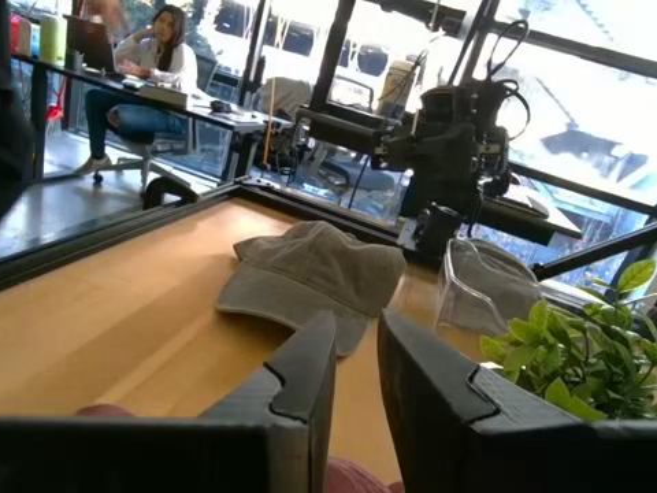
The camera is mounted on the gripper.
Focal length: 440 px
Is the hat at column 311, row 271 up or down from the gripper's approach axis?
down
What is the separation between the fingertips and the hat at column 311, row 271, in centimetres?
36.7
